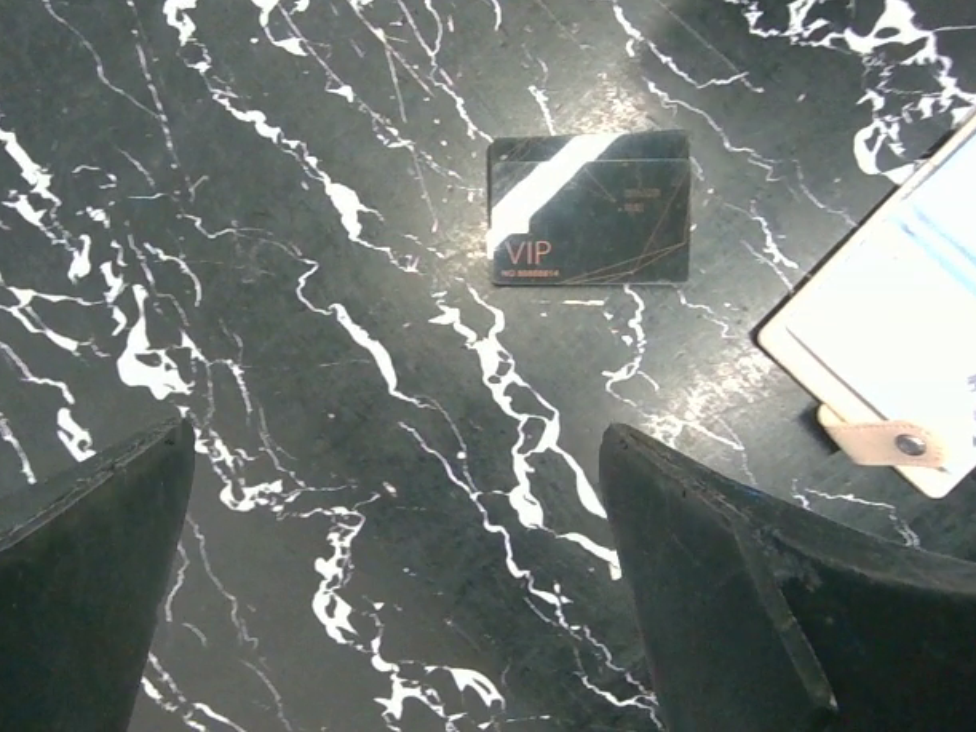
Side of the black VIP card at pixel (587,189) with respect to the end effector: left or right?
Right
